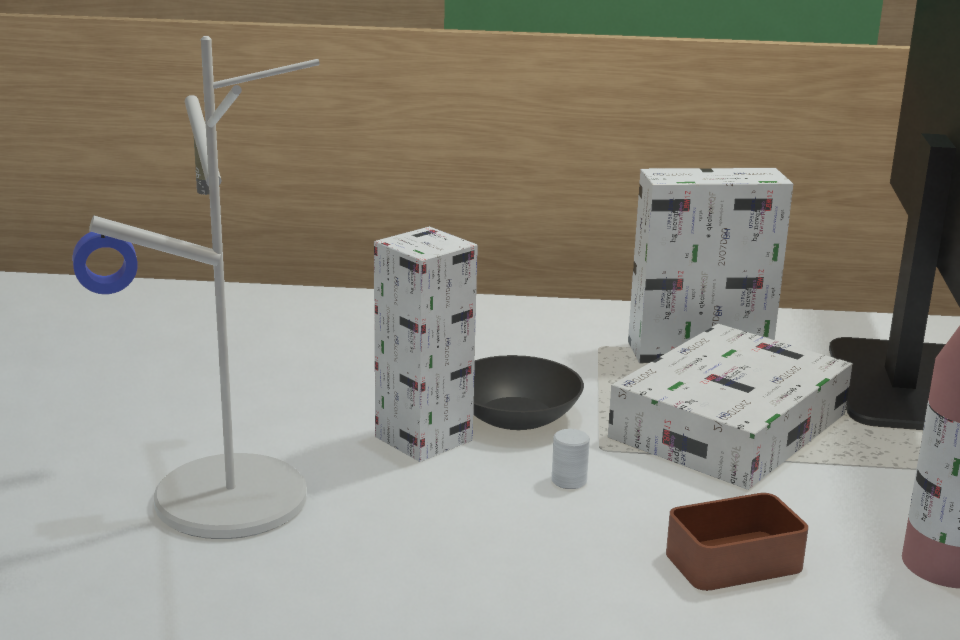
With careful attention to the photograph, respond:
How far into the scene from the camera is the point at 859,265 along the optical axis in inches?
71.21

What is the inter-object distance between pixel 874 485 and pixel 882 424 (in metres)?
0.126

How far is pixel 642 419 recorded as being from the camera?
129.6cm

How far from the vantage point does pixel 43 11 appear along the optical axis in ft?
13.552

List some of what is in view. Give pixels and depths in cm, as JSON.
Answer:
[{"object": "cylinder", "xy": [570, 458], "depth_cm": 122.3}]

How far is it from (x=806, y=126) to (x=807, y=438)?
0.569 meters

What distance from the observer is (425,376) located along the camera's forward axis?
4.091 ft

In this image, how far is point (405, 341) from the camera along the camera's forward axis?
1.246 m

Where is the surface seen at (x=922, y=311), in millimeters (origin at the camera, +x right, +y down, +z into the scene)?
(471, -9, 1400)

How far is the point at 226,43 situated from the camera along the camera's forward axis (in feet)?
5.741

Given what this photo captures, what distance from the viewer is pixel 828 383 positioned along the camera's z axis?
133.2cm

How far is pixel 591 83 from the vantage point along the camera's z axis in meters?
1.738

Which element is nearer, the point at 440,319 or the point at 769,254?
the point at 440,319

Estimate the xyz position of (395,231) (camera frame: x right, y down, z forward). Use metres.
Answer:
(-0.118, -0.124, 1.835)

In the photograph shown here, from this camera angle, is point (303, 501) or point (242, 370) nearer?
point (303, 501)

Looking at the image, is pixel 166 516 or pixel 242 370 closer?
pixel 166 516

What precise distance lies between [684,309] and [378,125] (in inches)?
21.06

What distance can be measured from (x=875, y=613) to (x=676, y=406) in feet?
0.938
